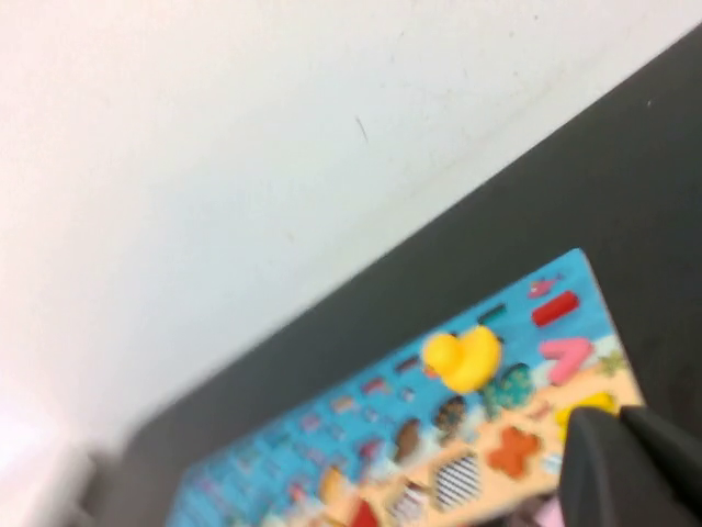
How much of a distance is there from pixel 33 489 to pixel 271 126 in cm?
45.1

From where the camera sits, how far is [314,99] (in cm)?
52.8

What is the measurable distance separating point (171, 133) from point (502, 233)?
0.28 m

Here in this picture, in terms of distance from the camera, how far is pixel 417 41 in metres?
0.51

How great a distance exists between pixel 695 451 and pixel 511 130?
0.48 meters

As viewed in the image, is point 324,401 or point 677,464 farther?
point 324,401

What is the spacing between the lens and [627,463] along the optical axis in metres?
0.09

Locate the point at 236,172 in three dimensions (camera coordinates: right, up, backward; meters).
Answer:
(-0.090, 0.084, -0.564)

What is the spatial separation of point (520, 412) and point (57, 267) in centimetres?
44.6

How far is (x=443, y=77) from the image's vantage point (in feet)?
1.71

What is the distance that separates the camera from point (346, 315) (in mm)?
580

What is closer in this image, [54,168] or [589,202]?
[589,202]

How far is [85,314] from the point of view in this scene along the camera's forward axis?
0.65 metres

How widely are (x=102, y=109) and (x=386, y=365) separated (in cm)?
30.1

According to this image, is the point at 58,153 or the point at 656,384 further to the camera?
the point at 58,153

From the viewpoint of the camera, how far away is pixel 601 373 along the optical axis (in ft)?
1.15

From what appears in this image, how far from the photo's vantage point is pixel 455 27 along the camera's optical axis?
19.73 inches

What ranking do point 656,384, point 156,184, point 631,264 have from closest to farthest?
point 656,384 < point 631,264 < point 156,184

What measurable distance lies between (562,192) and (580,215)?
3.7cm

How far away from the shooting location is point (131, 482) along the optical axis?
649mm

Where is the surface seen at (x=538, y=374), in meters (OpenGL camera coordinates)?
(0.111, -0.059, -0.376)

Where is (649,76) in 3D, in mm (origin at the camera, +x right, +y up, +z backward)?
(229, 145, -498)

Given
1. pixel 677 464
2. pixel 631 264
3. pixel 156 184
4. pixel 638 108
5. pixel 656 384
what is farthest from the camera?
pixel 156 184
